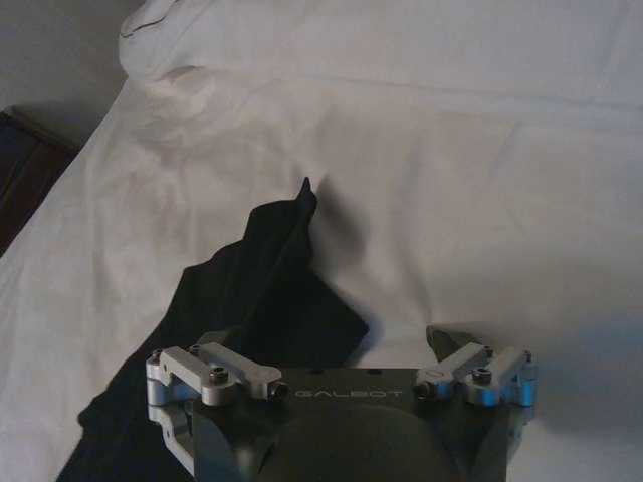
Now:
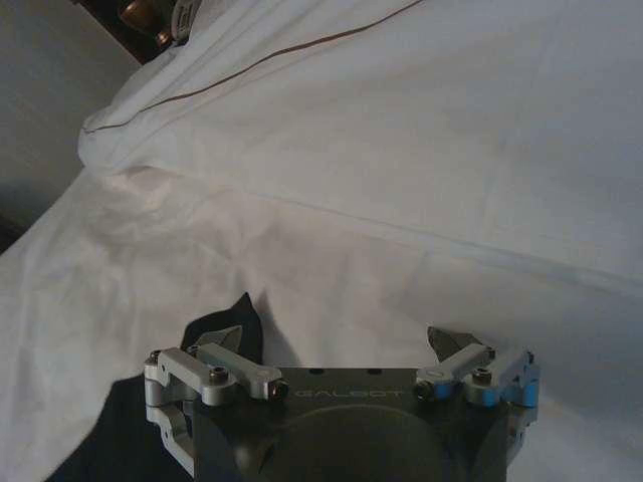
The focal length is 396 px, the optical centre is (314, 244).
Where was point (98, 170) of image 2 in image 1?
[141, 77]
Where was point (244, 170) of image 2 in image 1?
[296, 50]
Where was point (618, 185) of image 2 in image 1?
out of view
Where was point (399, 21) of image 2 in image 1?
out of view
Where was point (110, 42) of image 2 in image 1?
out of view
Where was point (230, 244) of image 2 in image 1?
[283, 139]
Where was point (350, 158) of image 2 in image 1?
[425, 14]
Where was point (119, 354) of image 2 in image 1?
[181, 253]
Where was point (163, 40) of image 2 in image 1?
out of view
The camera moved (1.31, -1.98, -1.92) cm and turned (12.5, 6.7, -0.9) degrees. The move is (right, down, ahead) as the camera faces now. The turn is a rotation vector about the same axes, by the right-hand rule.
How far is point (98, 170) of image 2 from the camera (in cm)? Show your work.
Same point in image 1: (141, 77)
Lens distortion: small
Without the rotation = (141, 77) rotated by (-12.5, -6.7, 0.9) degrees = (99, 162)
Parallax in y = 162 - 170 = -8 px, too small to triangulate
Estimated depth ~ 107.0 cm
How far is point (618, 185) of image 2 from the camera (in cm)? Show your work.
Same point in image 1: out of view, so can't triangulate
Estimated depth ~ 17.1 cm
